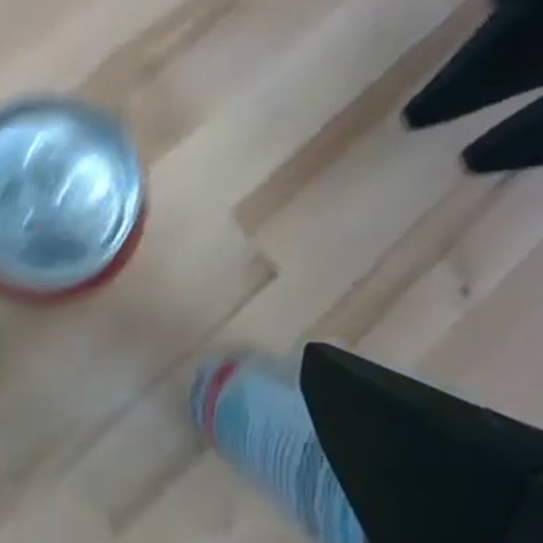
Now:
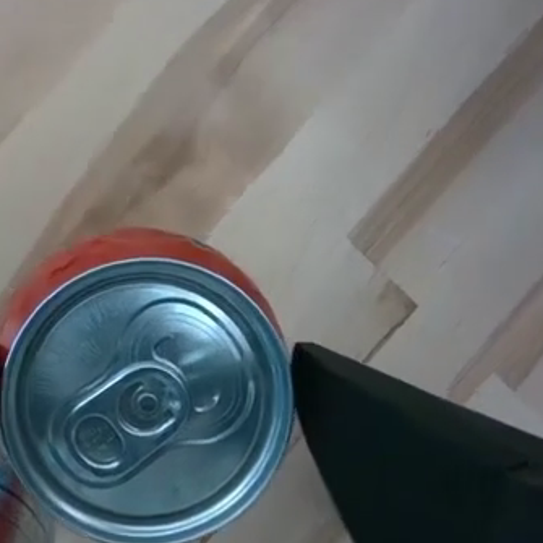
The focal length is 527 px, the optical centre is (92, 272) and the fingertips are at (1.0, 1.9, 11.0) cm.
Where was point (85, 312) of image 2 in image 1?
[18, 126]
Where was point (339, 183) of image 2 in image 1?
[227, 170]
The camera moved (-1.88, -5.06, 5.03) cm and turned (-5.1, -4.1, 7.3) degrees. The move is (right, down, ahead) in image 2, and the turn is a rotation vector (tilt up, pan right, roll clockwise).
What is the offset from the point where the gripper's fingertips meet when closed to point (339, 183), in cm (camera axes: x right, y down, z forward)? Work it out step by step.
Same point in image 1: (227, 170)
Lens distortion: small
Corrected for the turn = (227, 170) rotated by (5.1, 4.1, -7.3) degrees = (254, 98)
Disparity in x = 254 - 339 = -85 px
Pixels from centre = 254 - 92 = 162 px
Depth = (focal length · move right - pixels from centre · move ahead) / disparity = (527 · (-1.88) - 162 · 5.03) / (-85) = (-990.76 - 814.86) / (-85) = -1805.62 / (-85) = 21.2 cm
Right of the camera = (x - centre x) · depth / focal length = (339 - 92) · 21.2 / 527 = 9.9 cm
Down from the camera = (y - centre y) · depth / focal length = (183 - 272) · 21.2 / 527 = -3.6 cm
From the fingertips = (right, down, depth) - fingertips = (9.9, -3.6, 21.2) - (1.0, 1.9, 11.0) = (8.9, -5.5, 10.2) cm
Would closing now pinch that exact spot? no
